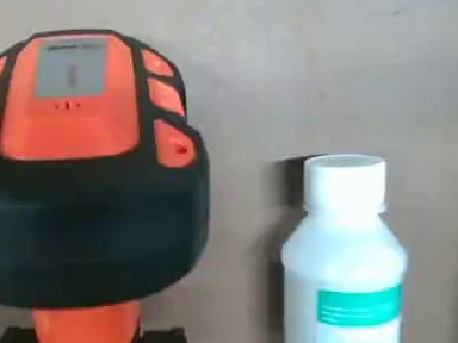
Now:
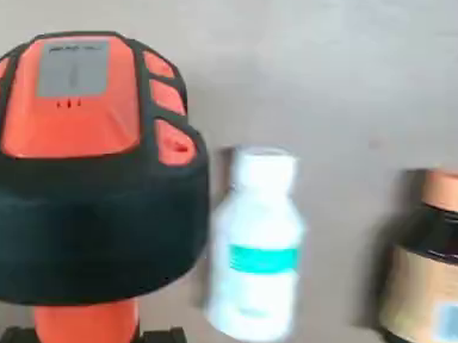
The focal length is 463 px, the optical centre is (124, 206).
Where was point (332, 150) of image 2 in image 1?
[413, 149]
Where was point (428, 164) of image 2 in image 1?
out of view
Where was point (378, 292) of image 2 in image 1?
out of view
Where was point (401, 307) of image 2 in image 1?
out of view
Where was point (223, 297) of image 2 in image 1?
out of view
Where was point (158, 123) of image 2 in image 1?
on the gripper
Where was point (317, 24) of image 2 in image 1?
out of view
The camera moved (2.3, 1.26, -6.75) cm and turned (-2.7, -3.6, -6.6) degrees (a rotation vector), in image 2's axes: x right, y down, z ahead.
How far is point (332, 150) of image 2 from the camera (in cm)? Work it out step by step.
Match in image 1: (413, 149)
Lens distortion: small
With the camera's turn undone = (413, 149) rotated by (2.7, 3.6, 6.6) degrees = (463, 161)
Shift in x = 463 - 332 = 131 px
Pixels from centre = 463 - 124 = 339 px
Depth = (focal length × move right - pixels from centre × move ahead) / shift = (463 × 2.3 - 339 × (-6.75)) / 131 = (1064.9 - (-2288.25)) / 131 = 3353.15 / 131 = 25.6 cm
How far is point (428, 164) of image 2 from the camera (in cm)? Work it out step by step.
Match in image 1: out of view, so can't triangulate
Estimated depth ≈ 24.9 cm
